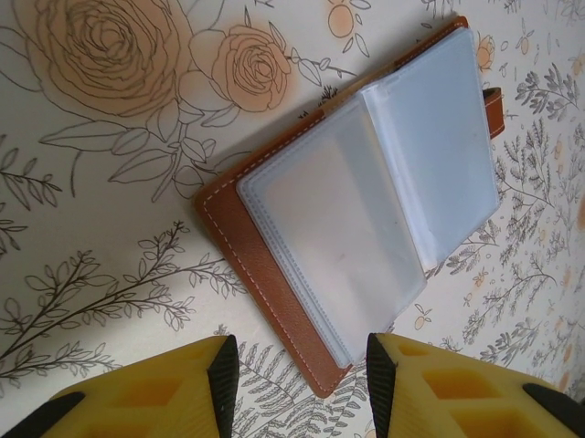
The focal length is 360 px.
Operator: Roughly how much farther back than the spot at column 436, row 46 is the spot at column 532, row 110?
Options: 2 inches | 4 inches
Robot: 4 inches
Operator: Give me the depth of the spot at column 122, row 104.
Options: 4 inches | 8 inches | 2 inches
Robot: 4 inches
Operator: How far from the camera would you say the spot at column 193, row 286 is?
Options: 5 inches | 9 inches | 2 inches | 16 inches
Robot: 5 inches
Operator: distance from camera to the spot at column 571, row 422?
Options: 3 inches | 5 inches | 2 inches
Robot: 2 inches
